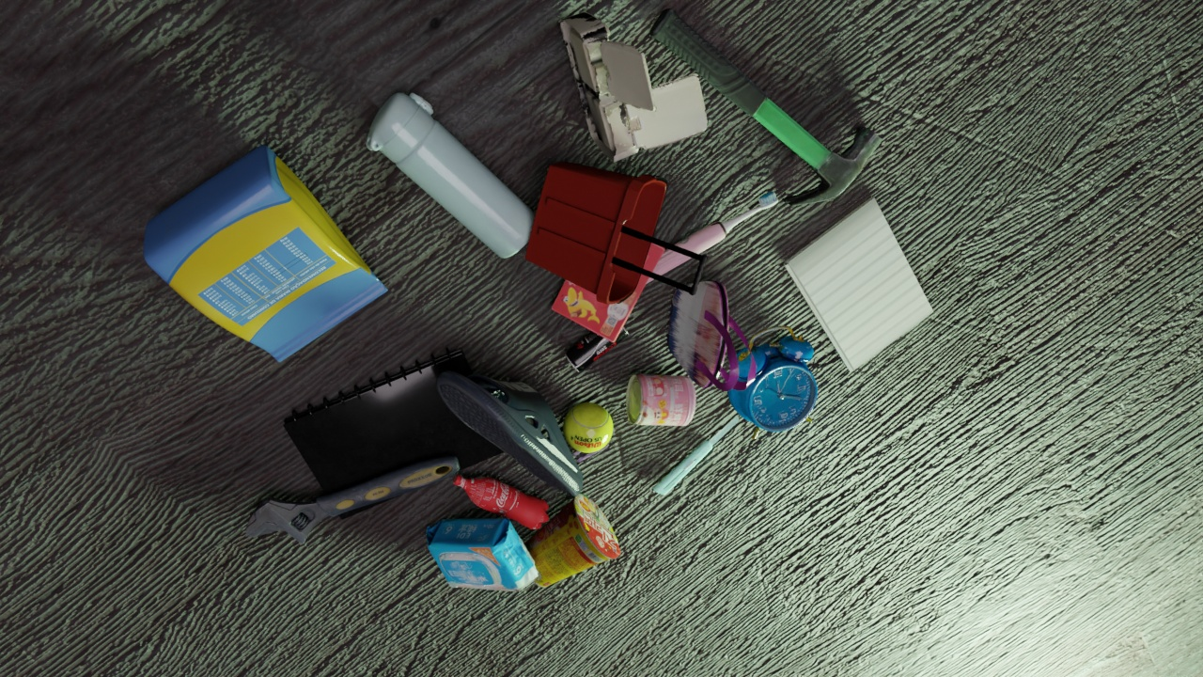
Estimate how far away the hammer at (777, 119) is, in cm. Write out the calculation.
Edges: (652, 29), (869, 160)
Actual size across the line of sight: about 29.8 cm
Size in the image = sqrt((869 - 652)^2 + (160 - 29)^2) = 253 px
Focal length: about 860 px
Depth = focal length * actual size / size in the image = 860 * 29.8 / 253 = 101.3 cm
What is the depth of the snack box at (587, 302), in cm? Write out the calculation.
Edges: (652, 244), (603, 337)
Actual size across the line of sight: about 12.7 cm
Size in the image = sqrt((652 - 603)^2 + (337 - 244)^2) = 105 px
Depth = focal length * actual size / size in the image = 860 * 12.7 / 105 = 104.0 cm
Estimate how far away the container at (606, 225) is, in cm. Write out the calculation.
Edges: (526, 246), (671, 246)
Actual size across the line of sight: about 16.0 cm
Size in the image = 671 - 526 = 145 px
Depth = focal length * actual size / size in the image = 860 * 16.0 / 145 = 94.9 cm
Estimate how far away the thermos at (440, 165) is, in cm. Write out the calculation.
Edges: (378, 111), (529, 237)
Actual size across the line of sight: about 21.5 cm
Size in the image = sqrt((529 - 378)^2 + (237 - 111)^2) = 197 px
Depth = focal length * actual size / size in the image = 860 * 21.5 / 197 = 93.9 cm
